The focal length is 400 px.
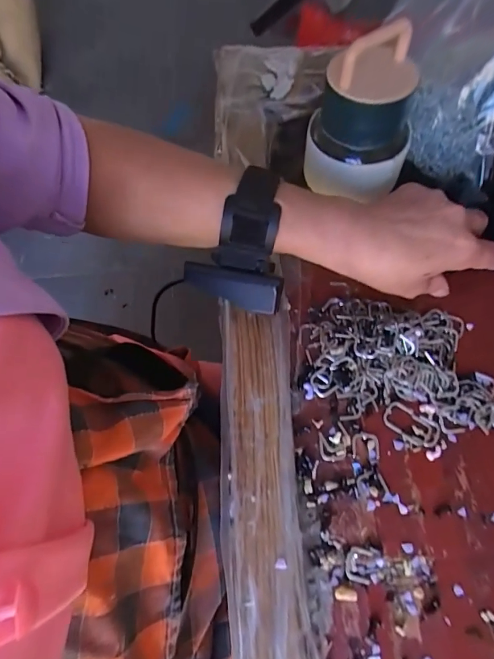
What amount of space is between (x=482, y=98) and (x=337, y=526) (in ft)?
1.053

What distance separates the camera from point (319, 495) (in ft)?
0.878

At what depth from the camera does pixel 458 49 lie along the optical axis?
0.316 metres

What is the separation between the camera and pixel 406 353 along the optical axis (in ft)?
0.988

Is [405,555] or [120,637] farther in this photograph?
[405,555]

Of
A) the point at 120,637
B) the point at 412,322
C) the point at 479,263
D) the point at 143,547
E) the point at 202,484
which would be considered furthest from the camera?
the point at 202,484

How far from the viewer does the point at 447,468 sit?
274 mm

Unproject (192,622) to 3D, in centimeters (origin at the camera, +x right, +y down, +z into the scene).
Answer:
(-4.1, 21.9, 29.9)

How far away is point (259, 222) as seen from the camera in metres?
0.235

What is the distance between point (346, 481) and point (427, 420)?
73 mm

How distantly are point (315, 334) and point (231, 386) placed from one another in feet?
0.262

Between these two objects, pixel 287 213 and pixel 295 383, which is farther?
pixel 295 383

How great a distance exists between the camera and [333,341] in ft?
1.015

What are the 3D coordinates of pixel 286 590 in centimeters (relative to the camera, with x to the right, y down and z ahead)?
(2.4, 15.6, 23.8)

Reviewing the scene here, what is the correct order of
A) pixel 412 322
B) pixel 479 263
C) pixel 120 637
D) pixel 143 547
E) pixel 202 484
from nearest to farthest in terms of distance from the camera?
pixel 120 637
pixel 143 547
pixel 479 263
pixel 412 322
pixel 202 484

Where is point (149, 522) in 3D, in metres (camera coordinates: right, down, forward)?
(-0.060, 0.119, 0.246)

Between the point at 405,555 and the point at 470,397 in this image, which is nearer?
the point at 405,555

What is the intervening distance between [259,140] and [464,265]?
0.220 meters

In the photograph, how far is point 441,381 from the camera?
291mm

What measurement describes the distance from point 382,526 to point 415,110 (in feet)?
1.100

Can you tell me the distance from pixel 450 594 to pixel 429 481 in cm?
6.5

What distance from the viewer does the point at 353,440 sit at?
0.282m

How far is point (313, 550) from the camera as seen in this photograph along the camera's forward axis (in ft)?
0.829
